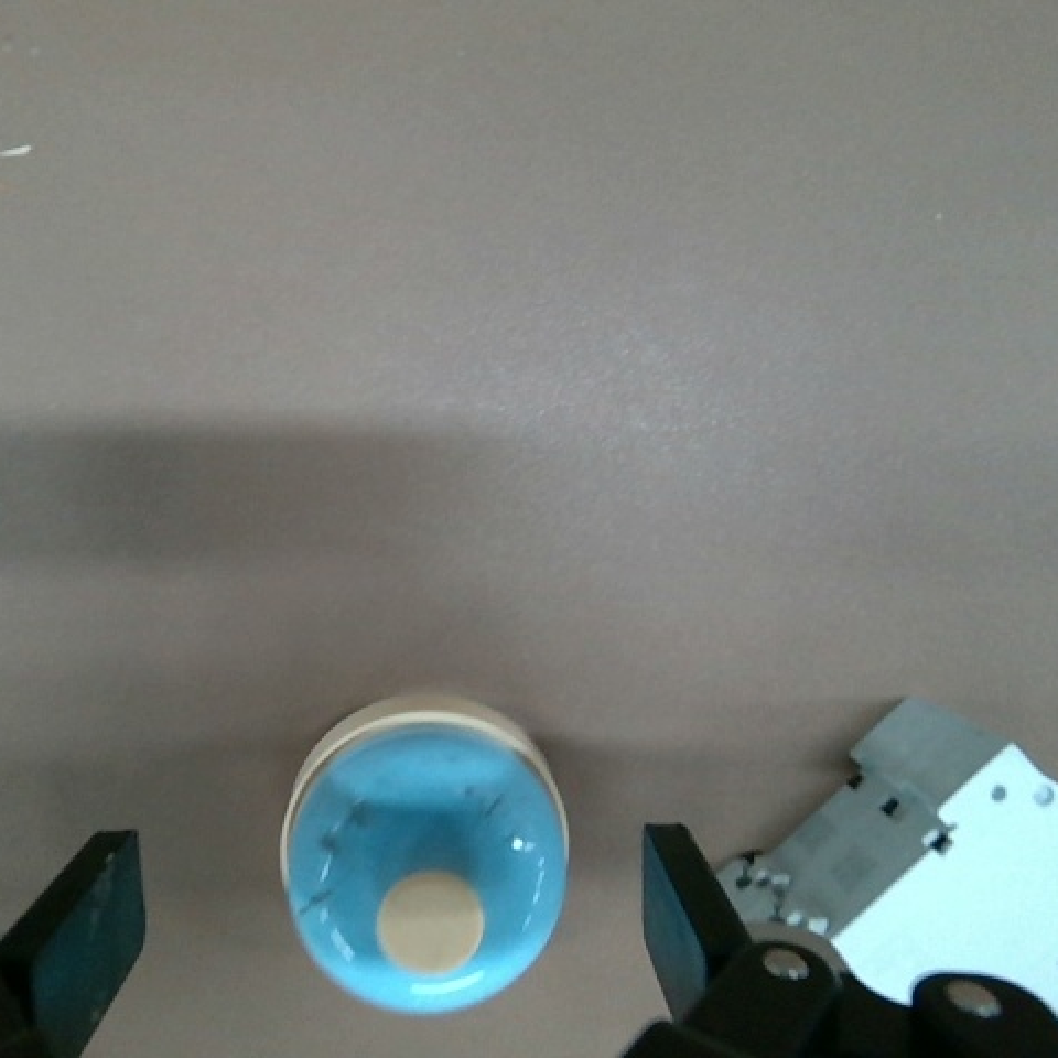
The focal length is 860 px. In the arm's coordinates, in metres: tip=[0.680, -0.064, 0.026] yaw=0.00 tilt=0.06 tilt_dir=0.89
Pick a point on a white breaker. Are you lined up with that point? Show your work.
White breaker: pixel (951, 871)
Where the gripper would land: (391, 843)
Gap right in the picture ≈ 0.110 m
Gap up in the picture ≈ -0.010 m
Picture right, in the arm's axes = (cos(yaw), sin(yaw)) = (cos(0.00), sin(0.00)) = (1.000, 0.000)
Picture up, in the arm's axes = (-sin(yaw), cos(yaw)) = (0.000, 1.000)
Move = gap right * picture right + gap up * picture up = 0.110 * (1.000, 0.000) + (-0.010) * (0.000, 1.000) = (0.110, -0.010) m
Target = tip + move = (0.680, -0.064) + (0.110, -0.010) = (0.790, -0.074) m
Length of the move = sqrt(0.110^2 + (-0.010)^2) = 0.110 m
Lined up (within 0.02 m)? 0.110 >= 0.02, so no
